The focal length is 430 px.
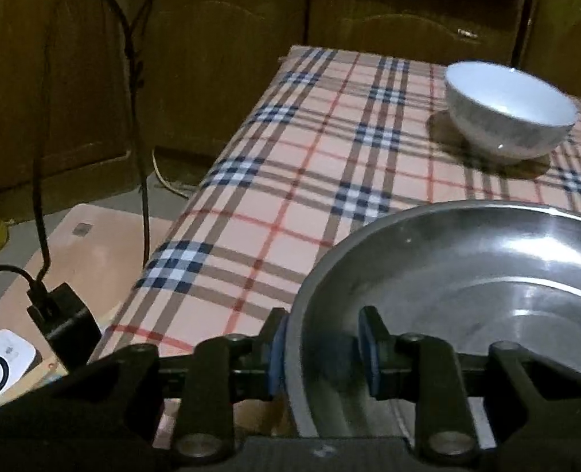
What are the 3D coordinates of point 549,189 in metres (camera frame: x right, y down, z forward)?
(0.234, -0.041, 0.335)

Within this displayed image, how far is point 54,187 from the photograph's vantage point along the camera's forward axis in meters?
0.938

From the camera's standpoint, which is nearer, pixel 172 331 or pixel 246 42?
pixel 172 331

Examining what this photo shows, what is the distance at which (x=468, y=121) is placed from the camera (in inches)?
12.77

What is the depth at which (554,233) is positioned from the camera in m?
0.208

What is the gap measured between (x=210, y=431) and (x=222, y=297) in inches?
6.65

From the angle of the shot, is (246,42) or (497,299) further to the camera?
(246,42)

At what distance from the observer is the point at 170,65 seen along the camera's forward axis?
0.841 metres

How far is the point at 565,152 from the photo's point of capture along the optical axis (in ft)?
1.262

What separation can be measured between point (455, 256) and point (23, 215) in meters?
1.057

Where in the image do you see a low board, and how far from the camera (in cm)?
(87,241), 45.8 cm

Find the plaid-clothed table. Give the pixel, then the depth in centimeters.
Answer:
[306, 172], 33.2 centimeters

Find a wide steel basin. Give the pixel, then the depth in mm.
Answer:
(529,287), 200 mm

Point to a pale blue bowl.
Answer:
(510,109)

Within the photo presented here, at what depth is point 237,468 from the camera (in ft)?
0.186

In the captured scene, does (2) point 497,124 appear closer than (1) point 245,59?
Yes

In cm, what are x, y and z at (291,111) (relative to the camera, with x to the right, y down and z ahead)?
(0.0, -12.0, 40.2)

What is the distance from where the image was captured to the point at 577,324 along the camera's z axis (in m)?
0.182

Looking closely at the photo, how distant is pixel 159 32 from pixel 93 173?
384mm

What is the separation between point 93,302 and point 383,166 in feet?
1.007

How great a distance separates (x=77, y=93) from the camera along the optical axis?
831 millimetres
